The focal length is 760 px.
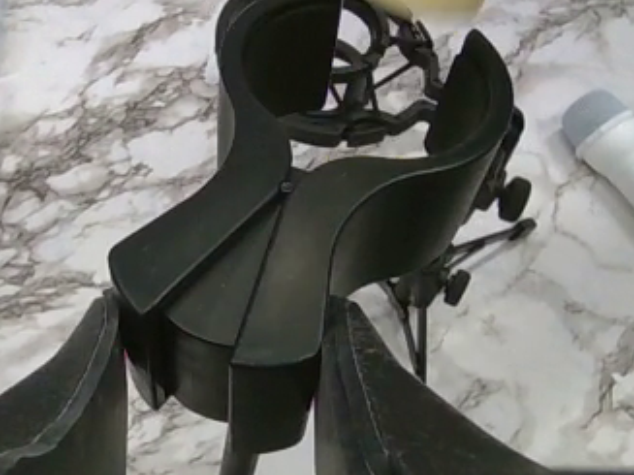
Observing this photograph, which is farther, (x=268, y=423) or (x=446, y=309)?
(x=446, y=309)

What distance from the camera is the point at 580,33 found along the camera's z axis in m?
0.639

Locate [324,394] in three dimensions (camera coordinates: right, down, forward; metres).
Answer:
(0.001, 0.024, 0.119)

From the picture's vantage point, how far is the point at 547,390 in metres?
0.479

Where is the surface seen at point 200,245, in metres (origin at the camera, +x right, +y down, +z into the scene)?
(-0.021, 0.001, 0.133)

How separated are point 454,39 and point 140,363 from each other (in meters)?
0.535

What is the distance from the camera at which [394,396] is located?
0.313ft

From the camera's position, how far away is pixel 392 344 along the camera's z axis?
0.468 metres

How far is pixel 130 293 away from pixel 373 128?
0.207 meters

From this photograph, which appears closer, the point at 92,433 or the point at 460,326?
the point at 92,433

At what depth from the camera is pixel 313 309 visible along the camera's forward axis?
128 mm

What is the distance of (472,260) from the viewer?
0.516m

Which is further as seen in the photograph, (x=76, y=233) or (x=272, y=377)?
(x=76, y=233)

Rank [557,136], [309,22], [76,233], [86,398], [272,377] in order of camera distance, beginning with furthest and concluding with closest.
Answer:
1. [557,136]
2. [76,233]
3. [309,22]
4. [272,377]
5. [86,398]

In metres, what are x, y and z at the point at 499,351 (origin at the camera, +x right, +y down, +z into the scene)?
(0.114, 0.072, 0.487)

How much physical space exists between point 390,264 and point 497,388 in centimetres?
33.7

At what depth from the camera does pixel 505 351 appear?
488 mm

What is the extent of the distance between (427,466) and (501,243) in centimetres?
47.0

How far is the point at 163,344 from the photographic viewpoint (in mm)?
133

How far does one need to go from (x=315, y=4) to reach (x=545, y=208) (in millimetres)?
383

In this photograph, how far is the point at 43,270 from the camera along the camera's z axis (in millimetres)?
468

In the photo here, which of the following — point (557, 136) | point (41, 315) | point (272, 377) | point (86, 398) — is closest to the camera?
point (86, 398)

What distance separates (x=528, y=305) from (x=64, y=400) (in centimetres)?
44.7
